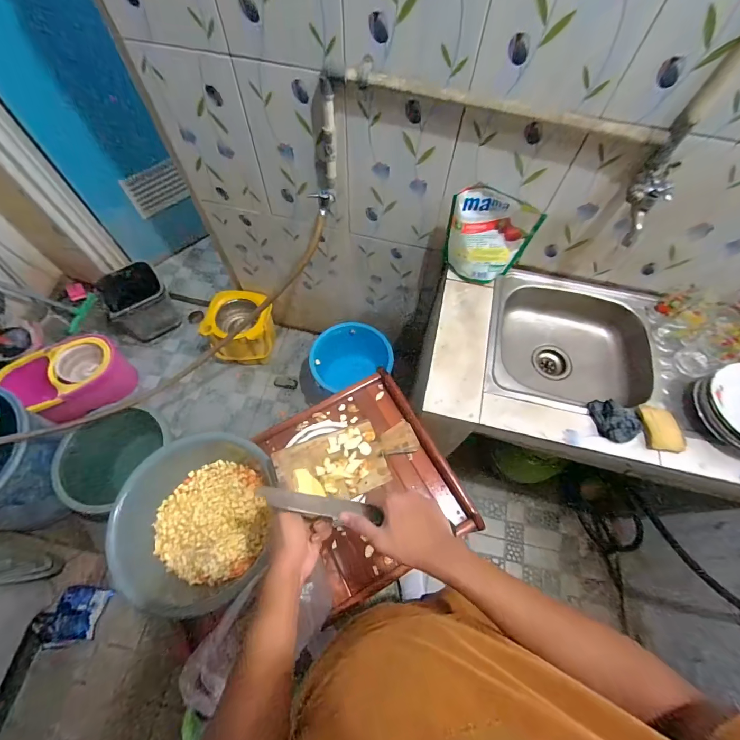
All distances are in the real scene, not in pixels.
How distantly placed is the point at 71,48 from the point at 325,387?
1.41 metres

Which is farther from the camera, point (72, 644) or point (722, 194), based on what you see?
point (72, 644)

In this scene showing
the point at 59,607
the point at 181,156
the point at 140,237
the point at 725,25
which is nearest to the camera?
the point at 725,25

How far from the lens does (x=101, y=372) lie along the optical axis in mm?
1411

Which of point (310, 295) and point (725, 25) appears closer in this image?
point (725, 25)

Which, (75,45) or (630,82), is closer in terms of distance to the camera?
(630,82)

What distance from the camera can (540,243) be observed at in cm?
91.7

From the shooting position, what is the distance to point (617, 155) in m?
0.69

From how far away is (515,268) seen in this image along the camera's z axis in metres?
0.98

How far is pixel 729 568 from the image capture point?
878 millimetres

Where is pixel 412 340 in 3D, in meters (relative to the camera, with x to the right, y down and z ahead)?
(0.164, -0.115, 1.388)

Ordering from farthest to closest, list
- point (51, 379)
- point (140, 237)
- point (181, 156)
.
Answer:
1. point (140, 237)
2. point (51, 379)
3. point (181, 156)

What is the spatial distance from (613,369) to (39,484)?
175.1 centimetres

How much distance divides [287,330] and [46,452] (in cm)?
96.3

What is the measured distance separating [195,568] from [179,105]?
1037 mm

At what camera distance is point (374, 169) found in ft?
2.81

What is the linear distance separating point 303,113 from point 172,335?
1.28 metres

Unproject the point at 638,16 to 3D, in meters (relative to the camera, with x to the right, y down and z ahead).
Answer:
(0.398, -0.525, 0.526)

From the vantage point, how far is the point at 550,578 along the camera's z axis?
126.7 cm

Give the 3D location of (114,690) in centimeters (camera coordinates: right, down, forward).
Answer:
(-78.6, 98.7, 109.2)

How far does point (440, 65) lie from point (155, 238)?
1.58 metres

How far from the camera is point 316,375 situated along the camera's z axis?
1318 millimetres

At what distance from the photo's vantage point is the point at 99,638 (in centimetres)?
113.3
